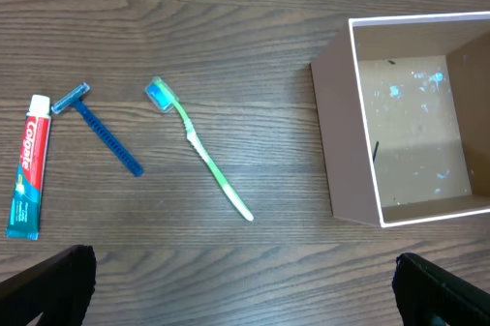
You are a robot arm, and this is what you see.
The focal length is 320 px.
Query: Scanning the photo bottom row first and moving up, which gets encountered earlier, the blue razor at (71, 100) or the toothpaste tube at (23, 221)?
1. the toothpaste tube 2. the blue razor
Result: 1.
Query: If this photo were rotated 90 degrees counterclockwise, would the blue razor at (71, 100) be above or below the toothbrush at (159, 92)?
1. above 2. below
Result: 2.
Query: With y measured upward from the image's bottom edge, which of the toothbrush at (159, 92) or the toothpaste tube at (23, 221) comes first when sorting by y descending?
1. the toothbrush 2. the toothpaste tube
Result: 1.
Query: In a Ken Burns effect going from the toothpaste tube at (23, 221) to the toothbrush at (159, 92), does the view drift right or left?
1. right 2. left
Result: 1.
